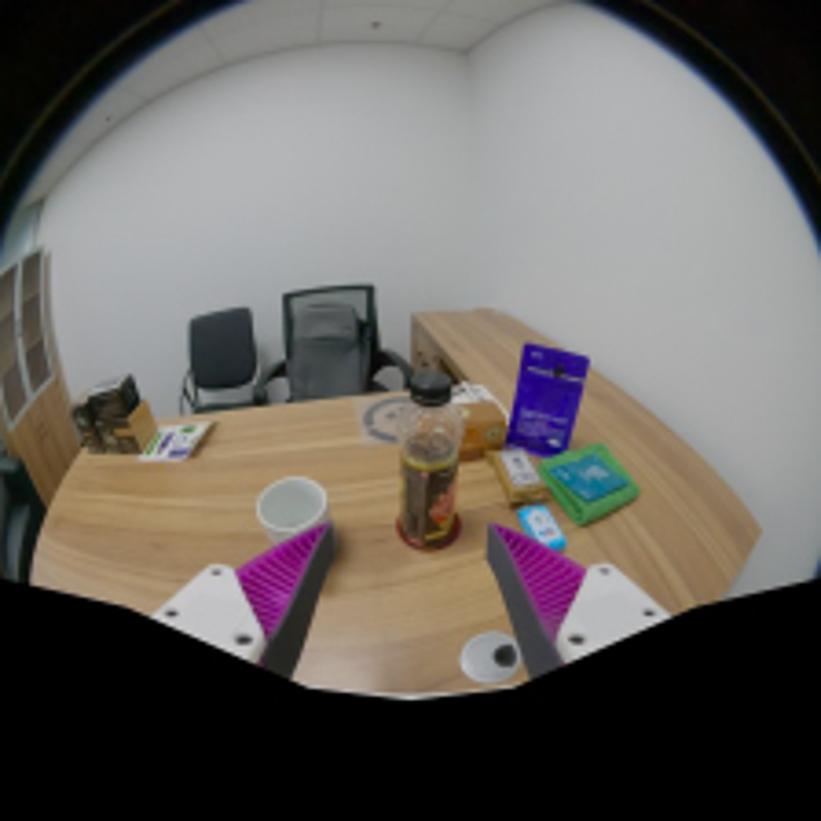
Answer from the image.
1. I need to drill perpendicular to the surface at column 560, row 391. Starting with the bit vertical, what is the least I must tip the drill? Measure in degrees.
81
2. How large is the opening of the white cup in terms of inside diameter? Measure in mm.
77
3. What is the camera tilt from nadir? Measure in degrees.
59
